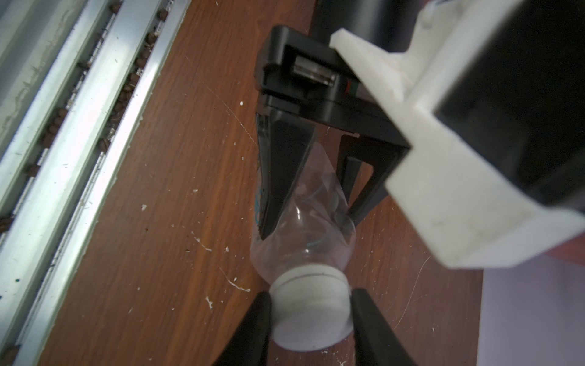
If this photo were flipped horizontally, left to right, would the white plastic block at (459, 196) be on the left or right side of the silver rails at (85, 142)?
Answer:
left
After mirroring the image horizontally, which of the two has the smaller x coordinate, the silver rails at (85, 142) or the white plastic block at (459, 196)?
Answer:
the white plastic block
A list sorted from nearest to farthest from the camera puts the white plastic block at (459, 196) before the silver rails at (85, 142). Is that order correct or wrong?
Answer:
correct
